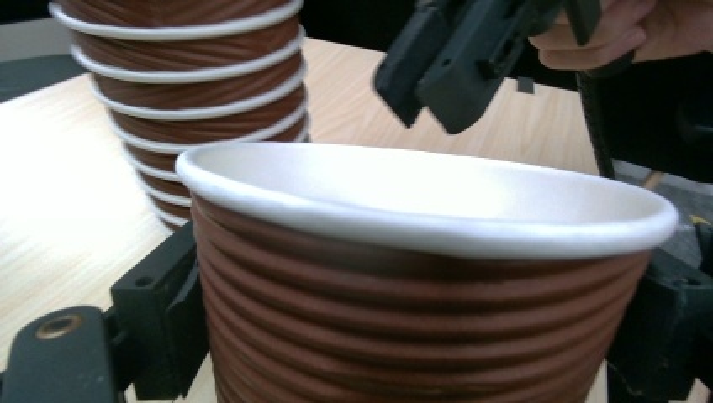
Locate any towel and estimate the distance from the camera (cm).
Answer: no towel in this image
What is the true 3D distance from pixel (612, 27) to pixel (22, 235)?
Answer: 38.3 cm
Can you tell me which is farther away, pixel (471, 121) or the cup at (421, 277)?
Answer: pixel (471, 121)
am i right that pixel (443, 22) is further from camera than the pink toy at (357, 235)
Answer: not in this picture
